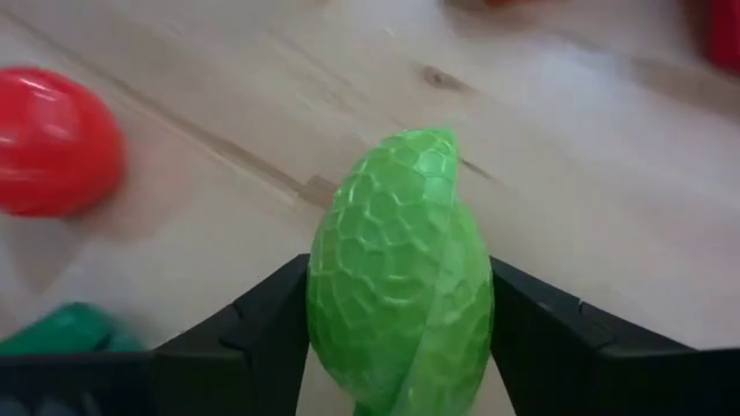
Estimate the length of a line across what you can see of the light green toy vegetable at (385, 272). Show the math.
Physical size ~ 4.2 cm
Edges: (309, 272), (490, 272)
Size in pixels = 490 - 309 = 181 px
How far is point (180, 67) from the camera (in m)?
0.17
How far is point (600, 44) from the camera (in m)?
0.15
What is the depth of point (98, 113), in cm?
13.9
